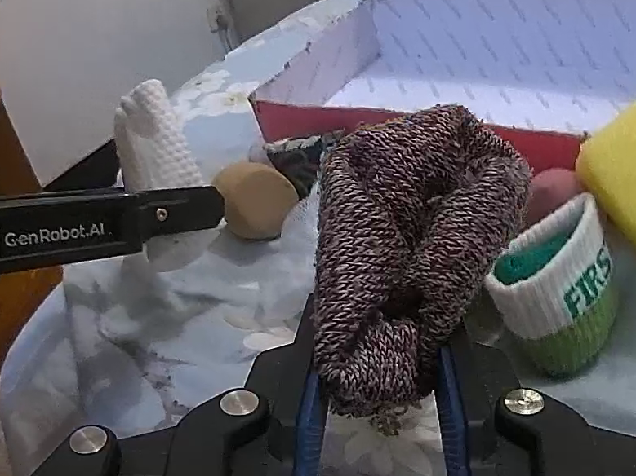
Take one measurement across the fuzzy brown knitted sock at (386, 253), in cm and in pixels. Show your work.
True span ≈ 3.9 cm
Endpoints: (317, 214), (470, 301)
Span in the image = √((470 − 317)² + (301 − 214)²) = 176 px
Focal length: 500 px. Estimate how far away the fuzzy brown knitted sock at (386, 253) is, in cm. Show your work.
Distance = focal length × true span / span in the image = 500 × 3.9 / 176 = 11.1 cm
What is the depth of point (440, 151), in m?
0.118
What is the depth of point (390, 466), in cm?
14.4
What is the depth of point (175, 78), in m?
1.556
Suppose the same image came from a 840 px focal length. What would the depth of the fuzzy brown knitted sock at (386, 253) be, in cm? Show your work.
Distance = focal length × true span / span in the image = 840 × 3.9 / 176 = 18.6 cm
